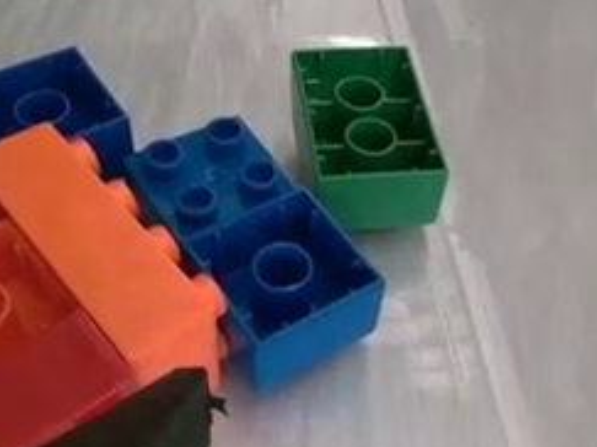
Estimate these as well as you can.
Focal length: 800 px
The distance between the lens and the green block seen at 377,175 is 0.19 meters.
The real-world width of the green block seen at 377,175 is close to 0.03 meters.
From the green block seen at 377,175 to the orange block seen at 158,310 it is 0.06 meters.
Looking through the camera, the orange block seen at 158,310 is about 0.15 meters away.
